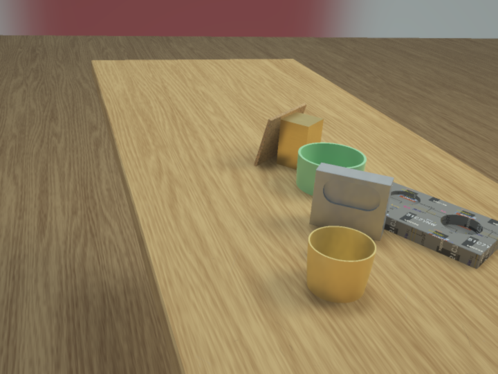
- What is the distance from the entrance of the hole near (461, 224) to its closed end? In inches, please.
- 0.5 inches.
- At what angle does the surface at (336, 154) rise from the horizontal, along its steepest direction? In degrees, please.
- 88°.
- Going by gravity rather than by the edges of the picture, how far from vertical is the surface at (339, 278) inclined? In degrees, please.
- 4°.
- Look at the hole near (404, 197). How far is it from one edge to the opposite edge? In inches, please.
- 1.5 inches.
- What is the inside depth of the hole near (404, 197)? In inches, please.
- 0.2 inches.
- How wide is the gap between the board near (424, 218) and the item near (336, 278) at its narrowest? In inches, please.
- 4.1 inches.
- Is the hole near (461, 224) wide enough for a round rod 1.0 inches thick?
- Yes.
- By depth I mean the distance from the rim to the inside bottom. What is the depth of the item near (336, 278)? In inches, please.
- 1.8 inches.
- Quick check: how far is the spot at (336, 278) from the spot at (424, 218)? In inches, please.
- 7.5 inches.
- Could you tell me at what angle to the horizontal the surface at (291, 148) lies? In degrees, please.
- 90°.
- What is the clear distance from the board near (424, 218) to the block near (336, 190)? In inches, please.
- 0.3 inches.
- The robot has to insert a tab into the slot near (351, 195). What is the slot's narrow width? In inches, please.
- 1.2 inches.
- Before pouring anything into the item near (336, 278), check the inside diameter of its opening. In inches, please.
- 2.3 inches.
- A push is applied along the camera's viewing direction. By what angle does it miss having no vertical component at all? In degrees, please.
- 25°.
